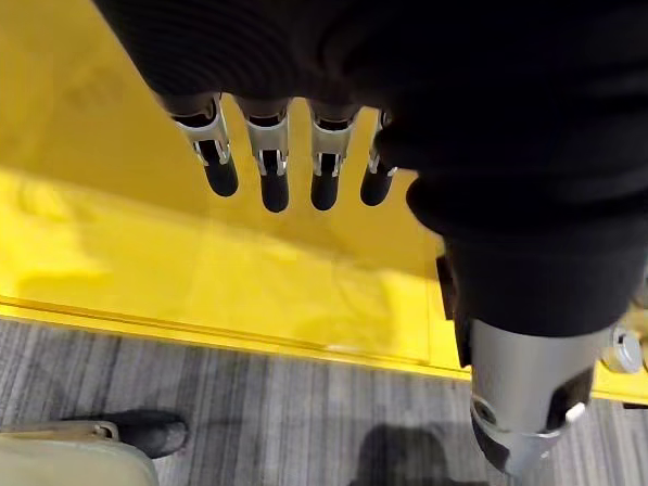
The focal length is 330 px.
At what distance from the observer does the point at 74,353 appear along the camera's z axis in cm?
50.2

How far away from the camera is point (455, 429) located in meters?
0.68

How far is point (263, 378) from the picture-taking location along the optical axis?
22.90 inches

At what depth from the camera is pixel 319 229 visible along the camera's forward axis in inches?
17.49

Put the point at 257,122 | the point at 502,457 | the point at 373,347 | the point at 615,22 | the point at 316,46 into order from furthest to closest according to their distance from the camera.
1. the point at 373,347
2. the point at 257,122
3. the point at 502,457
4. the point at 316,46
5. the point at 615,22

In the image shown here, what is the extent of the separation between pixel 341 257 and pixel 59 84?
380mm

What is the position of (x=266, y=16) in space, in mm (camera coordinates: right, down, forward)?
(-11, -42, 62)

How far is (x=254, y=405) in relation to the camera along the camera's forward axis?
56.3 centimetres

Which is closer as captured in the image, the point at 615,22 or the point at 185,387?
the point at 615,22

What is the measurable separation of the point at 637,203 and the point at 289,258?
1.256 ft

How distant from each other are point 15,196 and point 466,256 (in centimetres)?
43.3

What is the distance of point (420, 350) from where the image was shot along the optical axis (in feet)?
1.47

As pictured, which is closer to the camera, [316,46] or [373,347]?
[316,46]

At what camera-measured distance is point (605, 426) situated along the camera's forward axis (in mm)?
841

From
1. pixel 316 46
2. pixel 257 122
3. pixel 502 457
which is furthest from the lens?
pixel 257 122

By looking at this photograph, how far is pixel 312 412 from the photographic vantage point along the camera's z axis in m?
0.59

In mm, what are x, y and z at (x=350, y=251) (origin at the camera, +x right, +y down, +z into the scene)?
(36, 12, 451)

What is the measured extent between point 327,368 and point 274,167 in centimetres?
54.0

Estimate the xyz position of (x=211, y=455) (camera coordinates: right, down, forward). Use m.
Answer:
(-0.178, 0.336, 0.517)

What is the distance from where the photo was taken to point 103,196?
0.36 meters

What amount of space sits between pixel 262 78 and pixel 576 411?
0.365 feet

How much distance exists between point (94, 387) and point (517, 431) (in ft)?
1.94
